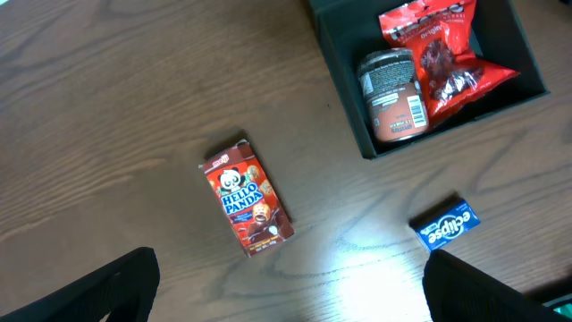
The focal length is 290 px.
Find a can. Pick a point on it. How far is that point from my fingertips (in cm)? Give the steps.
Where the fingertips would meet: pixel (284, 263), depth ≈ 9.5 cm
Can: pixel (386, 70), depth ≈ 33.6 cm
Ahead = object depth - fingertip depth = 33.6 - 9.5 = 24.1 cm
Right of the fingertips ≈ 11.6 cm
Down from the fingertips ≈ -13.9 cm
Straight-line distance = √(ahead² + right² + down²) = √(24.1² + 11.6² + (-13.9)²) = 30.1 cm
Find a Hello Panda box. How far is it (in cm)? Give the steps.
Location: (253, 209)
Edge pixels: (222, 151), (272, 245)
Span in pixels = √((272 - 222)² + (245 - 151)²) = 106 px
Real span ≈ 14.2 cm
Distance from the camera = focal length · real span / span in pixels = 290 · 14.2 / 106 = 38.8 cm
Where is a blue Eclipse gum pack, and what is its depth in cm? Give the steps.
Location: (458, 220)
Edge pixels: (421, 241), (472, 210)
Span in pixels = √((472 - 421)² + (241 - 210)²) = 60 px
Real span ≈ 7.7 cm
Distance from the camera = focal length · real span / span in pixels = 290 · 7.7 / 60 = 37.2 cm
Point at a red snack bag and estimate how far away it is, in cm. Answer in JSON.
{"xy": [425, 26], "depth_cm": 35.8}
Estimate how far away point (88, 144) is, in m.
0.46
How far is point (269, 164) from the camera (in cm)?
42.8
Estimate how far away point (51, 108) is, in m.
0.47
